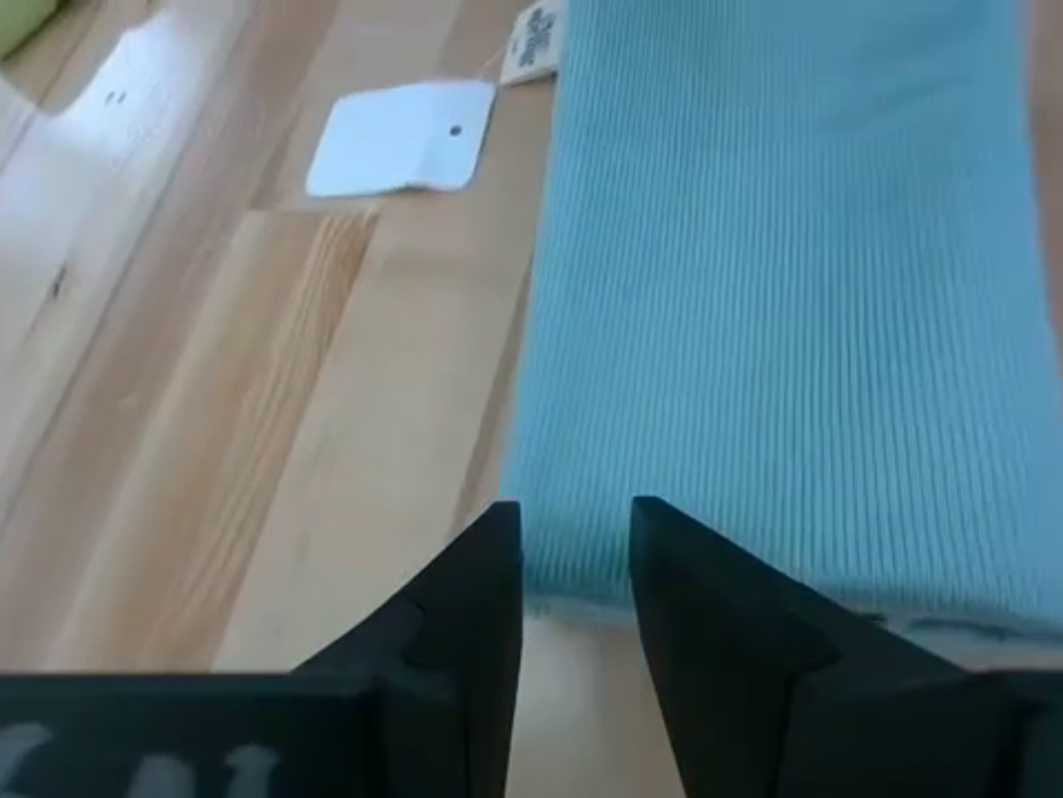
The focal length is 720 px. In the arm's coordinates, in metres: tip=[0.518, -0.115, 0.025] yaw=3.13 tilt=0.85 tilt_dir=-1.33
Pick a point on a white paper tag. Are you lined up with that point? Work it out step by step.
White paper tag: at (401, 136)
Spot straight below the gripper: (590, 559)
Gap right in the image ≈ -0.045 m
Gap up in the image ≈ 0.117 m
Image right, in the arm's axes = (cos(yaw), sin(yaw)) = (cos(3.13), sin(3.13)) = (-1.000, 0.012)
Image up, in the arm's axes = (-sin(yaw), cos(yaw)) = (-0.012, -1.000)
Move = gap right × image right + gap up × image up = -0.045 × (-1.000, 0.012) + 0.117 × (-0.012, -1.000) = (0.044, -0.118) m
Goal = tip + move = (0.518, -0.115) + (0.044, -0.118) = (0.562, -0.233) m
Length of the move = √(0.044² + (-0.118)²) = 0.126 m
Lined up (within 0.02 m)? 0.126 ≥ 0.02, so no
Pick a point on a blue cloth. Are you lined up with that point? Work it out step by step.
Blue cloth: at (791, 366)
Spot straight below the gripper: (590, 559)
Gap right in the image ≈ 0.039 m
Gap up in the image ≈ 0.032 m
Image right, in the arm's axes = (cos(yaw), sin(yaw)) = (cos(3.13), sin(3.13)) = (-1.000, 0.012)
Image up, in the arm's axes = (-sin(yaw), cos(yaw)) = (-0.012, -1.000)
Move = gap right × image right + gap up × image up = 0.039 × (-1.000, 0.012) + 0.032 × (-0.012, -1.000) = (-0.039, -0.032) m
Goal = tip + move = (0.518, -0.115) + (-0.039, -0.032) = (0.479, -0.147) m
Length of the move = √((-0.039)² + (-0.032)²) = 0.050 m
Lined up (within 0.02 m)? 0.050 ≥ 0.02, so no
